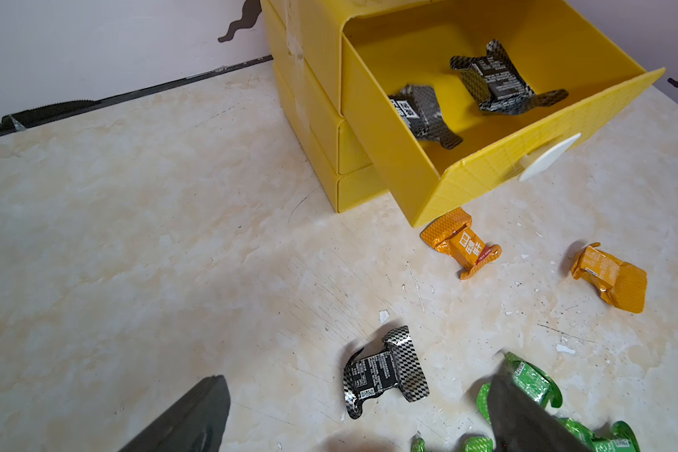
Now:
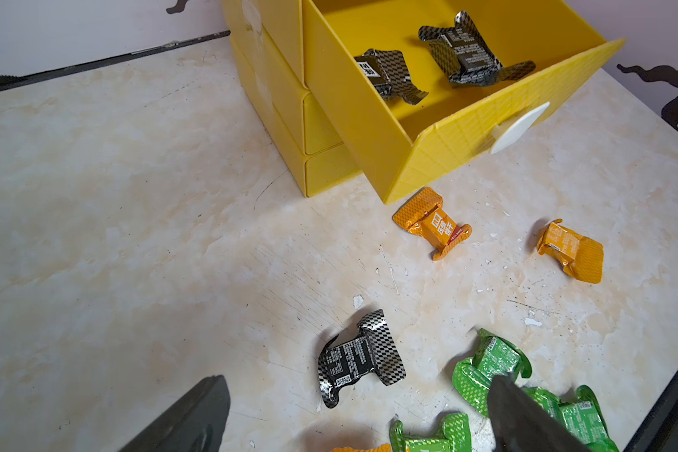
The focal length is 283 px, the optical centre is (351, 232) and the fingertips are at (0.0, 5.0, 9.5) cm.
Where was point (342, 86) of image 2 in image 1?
[376, 121]
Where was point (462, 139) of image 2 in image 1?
[490, 169]
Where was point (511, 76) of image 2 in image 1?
[543, 104]
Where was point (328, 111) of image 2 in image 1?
[363, 141]
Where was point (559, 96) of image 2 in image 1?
[592, 125]
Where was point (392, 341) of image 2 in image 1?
[416, 358]
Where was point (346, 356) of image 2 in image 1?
[370, 369]
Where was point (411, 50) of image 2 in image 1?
[443, 79]
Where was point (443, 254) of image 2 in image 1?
[471, 273]
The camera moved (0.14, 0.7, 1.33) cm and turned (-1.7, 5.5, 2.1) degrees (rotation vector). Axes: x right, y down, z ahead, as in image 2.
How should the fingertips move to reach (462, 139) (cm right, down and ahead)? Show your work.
Same point in image 1: (490, 169)
Lens distortion: small
Corrected for the turn = (490, 169) rotated by (1.7, -5.5, -2.1) degrees = (456, 158)
Shift in y = 158 - 139 = 19 px
Pixels from centre = 158 - 232 = -74 px
Depth = (focal length × move down - pixels from centre × move ahead) / shift = (283 × 0.7 - (-74) × 1.33) / 19 = (198.1 - (-98.42)) / 19 = 296.52 / 19 = 15.6 cm
Right of the camera ≈ 6.1 cm
Down from the camera ≈ -4.8 cm
From the fingertips = (right, down, depth) - fingertips = (6.1, -4.8, 15.6) - (0.0, 5.0, 9.5) = (6.1, -9.8, 6.1) cm
Would the fingertips close on that exact spot? no
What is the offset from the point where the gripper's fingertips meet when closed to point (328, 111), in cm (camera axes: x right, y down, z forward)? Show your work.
Same point in image 1: (363, 141)
Lens distortion: small, but non-square pixels can throw off triangulation
Depth by eye ≈ 19.6 cm
Right of the camera ≈ -1.6 cm
Down from the camera ≈ -7.8 cm
From the fingertips = (right, down, depth) - fingertips = (-1.6, -7.8, 19.6) - (0.0, 5.0, 9.5) = (-1.6, -12.8, 10.1) cm
Would the fingertips close on that exact spot? no
